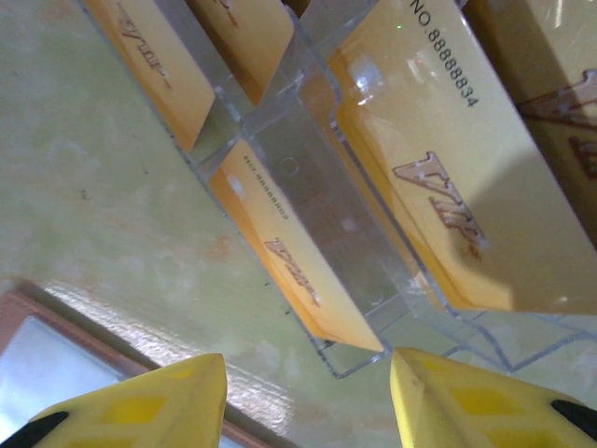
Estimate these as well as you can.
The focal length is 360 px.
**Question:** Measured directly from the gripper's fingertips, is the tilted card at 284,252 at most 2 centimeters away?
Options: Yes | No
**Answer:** No

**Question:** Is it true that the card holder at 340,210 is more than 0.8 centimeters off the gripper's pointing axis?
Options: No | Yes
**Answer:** Yes

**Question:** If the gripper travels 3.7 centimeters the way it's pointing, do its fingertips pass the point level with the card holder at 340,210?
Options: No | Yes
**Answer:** No

